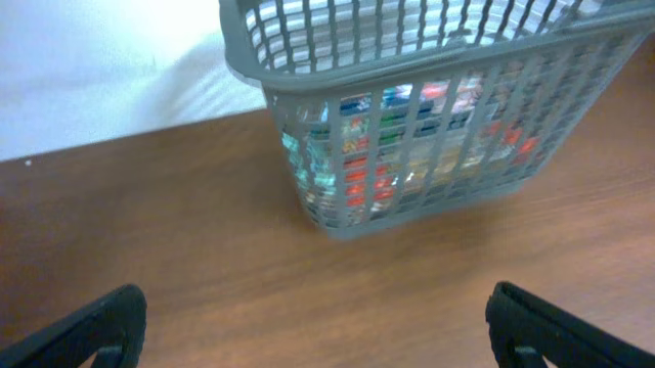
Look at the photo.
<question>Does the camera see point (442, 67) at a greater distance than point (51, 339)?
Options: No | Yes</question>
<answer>Yes</answer>
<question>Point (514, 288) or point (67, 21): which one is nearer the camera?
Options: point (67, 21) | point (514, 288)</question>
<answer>point (514, 288)</answer>
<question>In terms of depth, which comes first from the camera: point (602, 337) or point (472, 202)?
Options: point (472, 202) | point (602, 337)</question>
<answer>point (602, 337)</answer>
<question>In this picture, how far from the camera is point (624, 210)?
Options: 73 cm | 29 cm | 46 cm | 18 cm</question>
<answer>46 cm</answer>
